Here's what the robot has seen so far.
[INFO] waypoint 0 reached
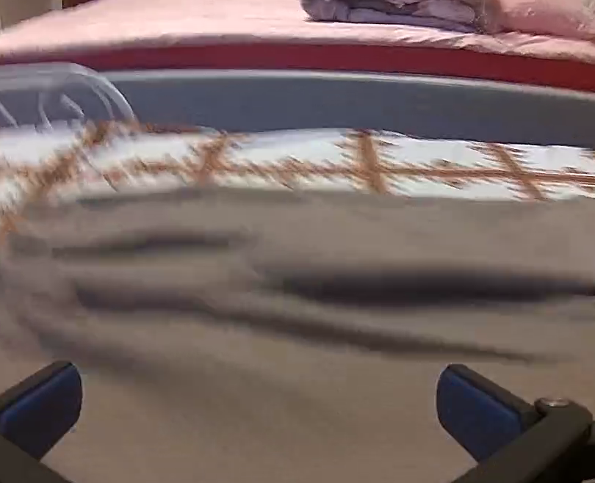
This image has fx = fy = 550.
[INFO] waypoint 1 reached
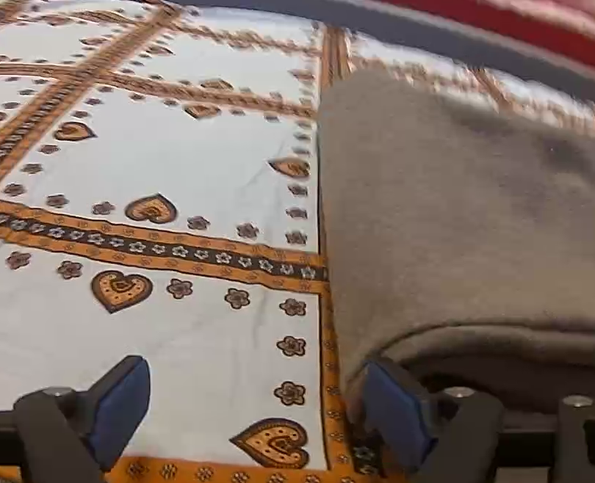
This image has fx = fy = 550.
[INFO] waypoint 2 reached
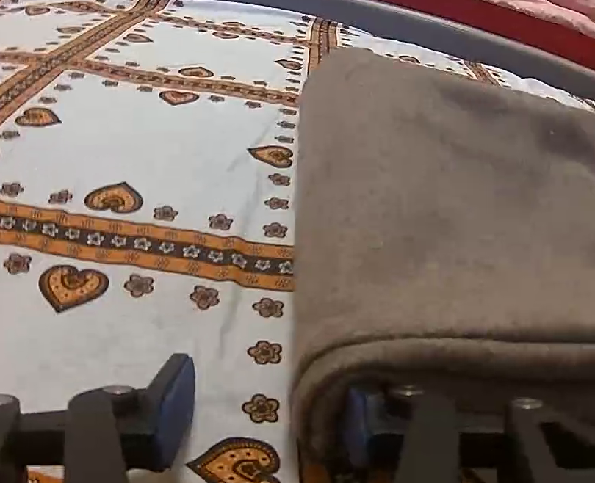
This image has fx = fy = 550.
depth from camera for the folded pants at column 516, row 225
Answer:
I'd estimate 0.202 m.
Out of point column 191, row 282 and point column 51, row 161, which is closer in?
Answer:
That's point column 191, row 282.
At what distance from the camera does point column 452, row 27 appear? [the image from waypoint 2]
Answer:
1.148 m, roughly.
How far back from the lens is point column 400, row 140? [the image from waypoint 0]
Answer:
It's 0.766 m away.
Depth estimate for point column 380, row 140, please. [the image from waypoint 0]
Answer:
0.765 m.
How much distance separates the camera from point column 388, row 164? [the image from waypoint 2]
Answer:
Roughly 0.207 m.
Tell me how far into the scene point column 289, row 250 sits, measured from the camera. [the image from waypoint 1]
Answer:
Estimated at 0.266 m.
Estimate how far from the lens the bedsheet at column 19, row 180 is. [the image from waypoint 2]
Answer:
That's 0.233 m.
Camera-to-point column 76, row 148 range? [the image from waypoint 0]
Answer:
Its depth is about 0.712 m.
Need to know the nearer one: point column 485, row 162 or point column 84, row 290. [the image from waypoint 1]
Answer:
Point column 84, row 290, I think.
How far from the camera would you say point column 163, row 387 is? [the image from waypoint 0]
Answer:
Looks like 0.316 m.
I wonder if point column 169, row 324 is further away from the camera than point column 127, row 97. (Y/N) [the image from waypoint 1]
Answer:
N.
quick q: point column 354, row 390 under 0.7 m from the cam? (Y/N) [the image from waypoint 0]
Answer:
Y.
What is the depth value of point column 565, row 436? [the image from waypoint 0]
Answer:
Close to 0.082 m.
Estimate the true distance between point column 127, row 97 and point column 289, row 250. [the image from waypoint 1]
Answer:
Roughly 0.196 m in a straight line.
